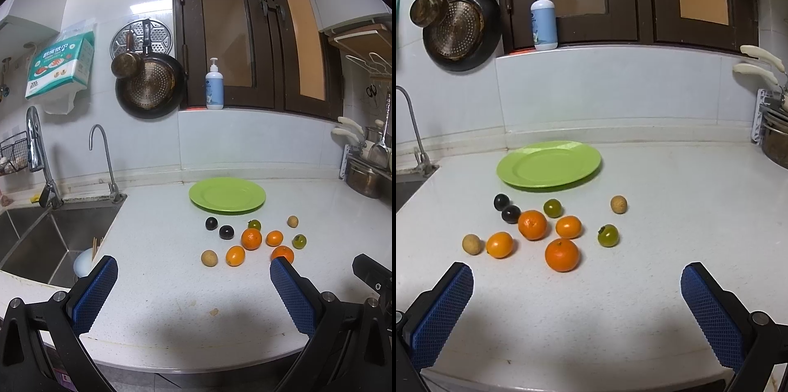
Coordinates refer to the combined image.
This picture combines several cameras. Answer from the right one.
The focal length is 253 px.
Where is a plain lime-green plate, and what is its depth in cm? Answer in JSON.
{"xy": [549, 164], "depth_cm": 53.9}
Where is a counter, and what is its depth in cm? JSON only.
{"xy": [697, 218], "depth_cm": 35.4}
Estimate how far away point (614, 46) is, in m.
0.53
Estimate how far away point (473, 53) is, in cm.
50.2
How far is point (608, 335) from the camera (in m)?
0.21
